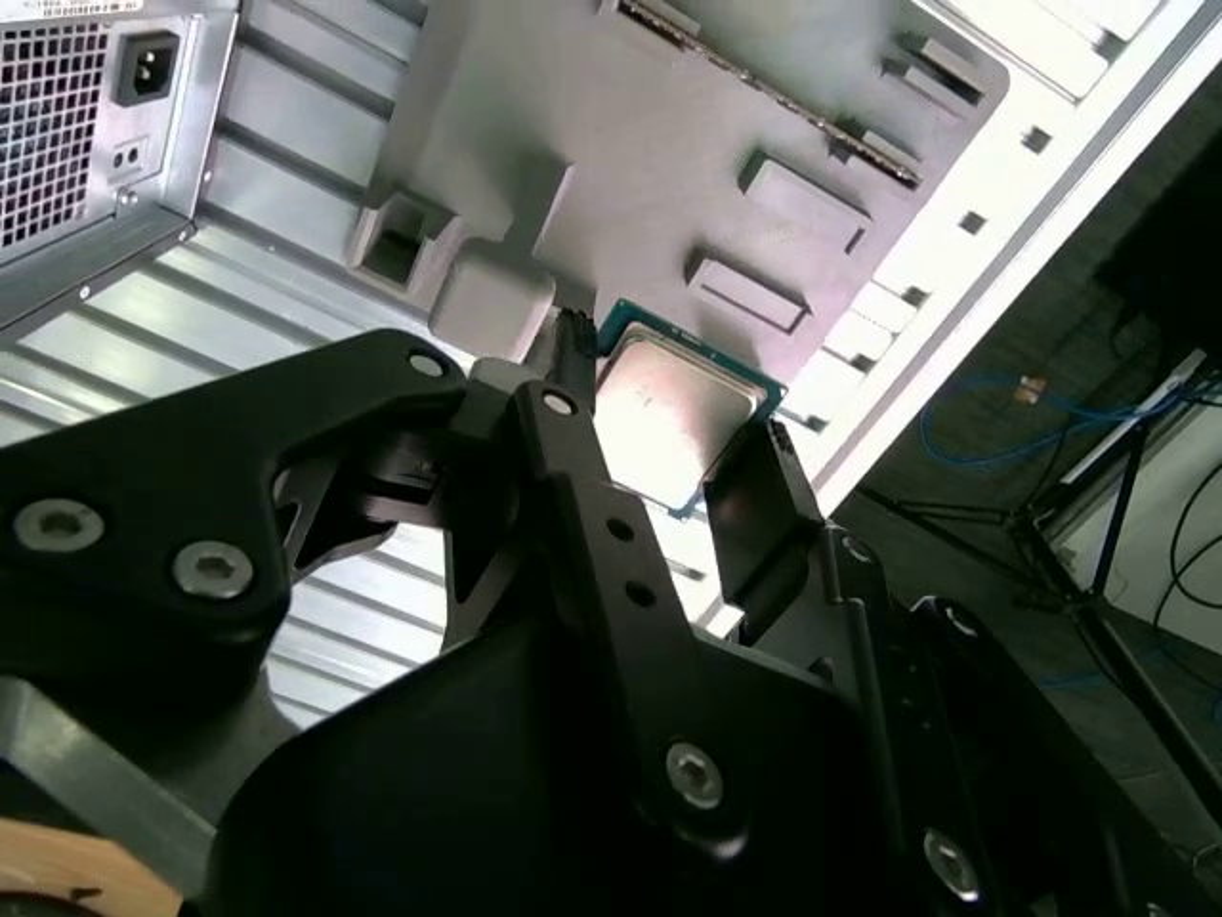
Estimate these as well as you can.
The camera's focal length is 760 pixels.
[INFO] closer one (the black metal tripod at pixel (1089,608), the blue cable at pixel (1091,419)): black metal tripod
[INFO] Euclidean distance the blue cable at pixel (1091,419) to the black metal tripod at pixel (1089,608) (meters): 0.395
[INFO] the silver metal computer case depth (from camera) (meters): 0.266
